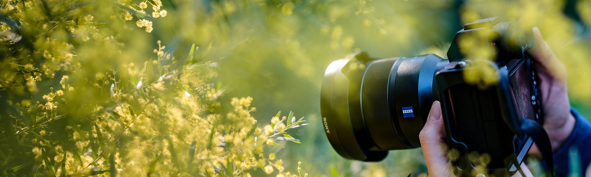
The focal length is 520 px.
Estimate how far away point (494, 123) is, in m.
0.373
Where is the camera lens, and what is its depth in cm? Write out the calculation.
Position in the image: (377, 104)
Endpoints: (326, 133), (448, 62)
Size in the image = sqrt((448 - 326)**2 + (133 - 62)**2) = 141 px
Real size ~ 13.0 cm
Distance = focal length * real size / size in the image = 520 * 13.0 / 141 = 47.9 cm
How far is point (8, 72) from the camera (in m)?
0.320
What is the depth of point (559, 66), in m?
0.538
